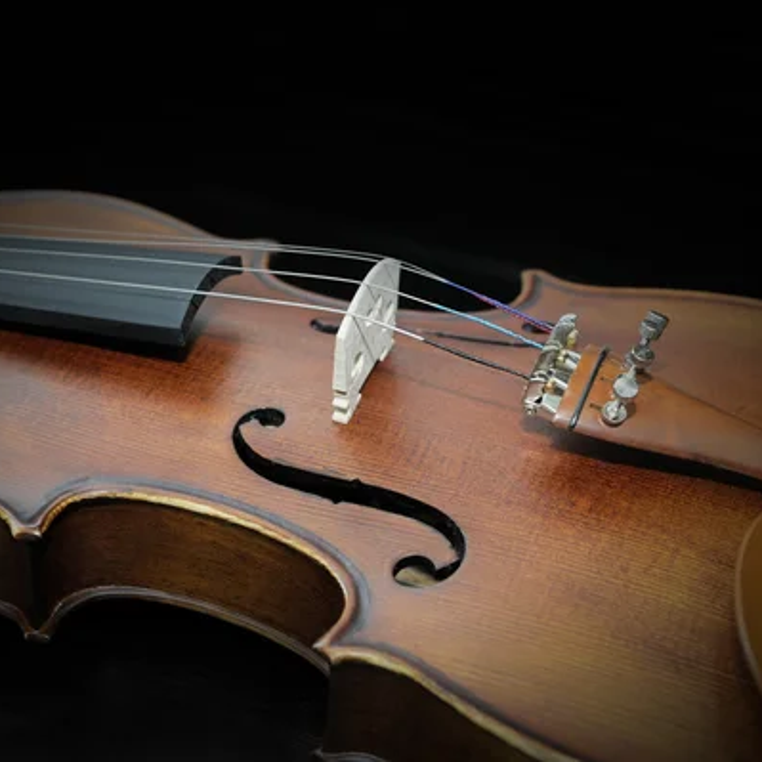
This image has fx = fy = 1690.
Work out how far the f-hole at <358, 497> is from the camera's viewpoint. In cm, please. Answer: 41.0 centimetres
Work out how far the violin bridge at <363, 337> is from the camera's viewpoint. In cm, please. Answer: 42.6 centimetres
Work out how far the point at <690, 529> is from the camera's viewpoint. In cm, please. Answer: 39.1 centimetres
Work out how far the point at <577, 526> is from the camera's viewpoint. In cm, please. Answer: 39.3 centimetres
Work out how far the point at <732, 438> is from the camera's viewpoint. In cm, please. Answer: 39.9 centimetres
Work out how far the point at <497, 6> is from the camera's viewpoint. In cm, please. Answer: 54.5 centimetres
